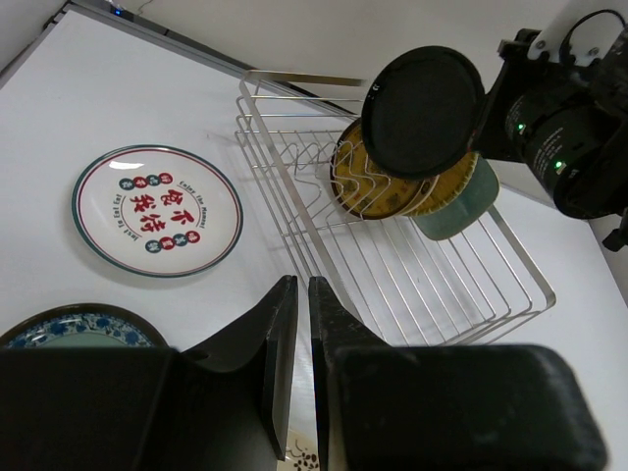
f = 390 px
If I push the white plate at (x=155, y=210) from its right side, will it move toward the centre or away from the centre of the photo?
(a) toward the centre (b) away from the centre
b

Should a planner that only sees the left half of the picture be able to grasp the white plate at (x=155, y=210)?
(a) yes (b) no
a

